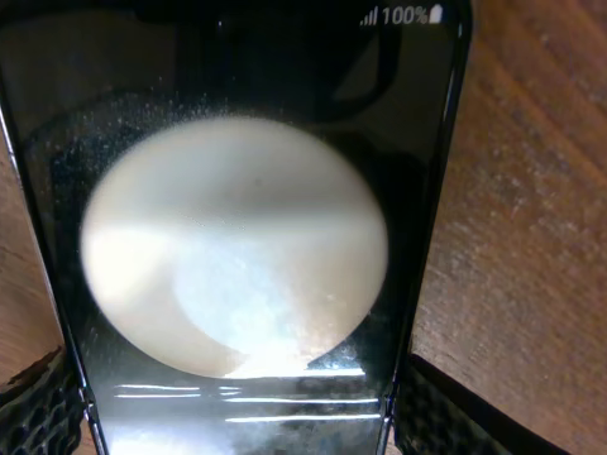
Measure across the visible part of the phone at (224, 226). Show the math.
Real span ≈ 7.6 cm
Edge pixels: (32, 226), (431, 226)
Apparent span = 431 − 32 = 399 px
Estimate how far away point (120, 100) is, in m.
0.066
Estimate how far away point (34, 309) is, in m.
0.089
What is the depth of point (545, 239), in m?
0.083
